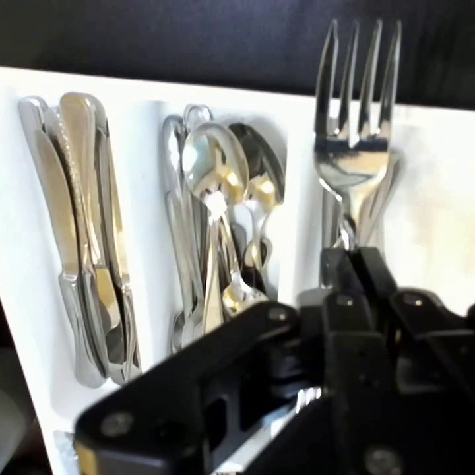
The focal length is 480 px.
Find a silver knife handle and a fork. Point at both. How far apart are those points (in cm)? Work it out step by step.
Silver knife handle: at (87, 365), depth ≈ 39.1 cm
Fork: at (351, 150), depth ≈ 17.0 cm
Difference in the image plane ≈ 22.0 cm
Depth difference = 39.1 - 17.0 = 22.1 cm
Total distance = √(difference in the image plane² + depth difference²) = √(22.0² + 22.1²) = 31.2 cm
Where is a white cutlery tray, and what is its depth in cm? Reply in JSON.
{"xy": [459, 146], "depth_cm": 24.4}
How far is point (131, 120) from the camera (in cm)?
25.7
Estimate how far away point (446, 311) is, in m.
0.124
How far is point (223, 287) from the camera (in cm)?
31.7
